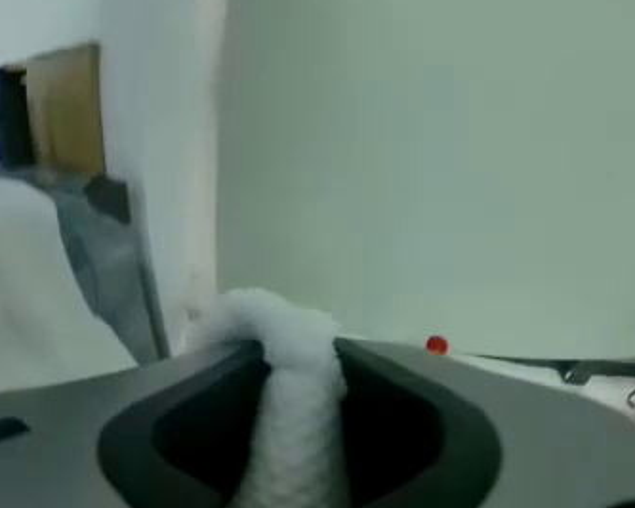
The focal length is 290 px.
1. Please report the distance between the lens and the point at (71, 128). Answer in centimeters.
about 34.8 cm
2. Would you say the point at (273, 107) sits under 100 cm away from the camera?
yes
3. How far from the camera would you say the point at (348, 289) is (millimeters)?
about 545 mm
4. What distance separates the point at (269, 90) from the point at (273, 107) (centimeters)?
about 2.9 cm
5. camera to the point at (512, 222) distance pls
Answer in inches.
about 16.6 in
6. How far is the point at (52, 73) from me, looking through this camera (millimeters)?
about 313 mm
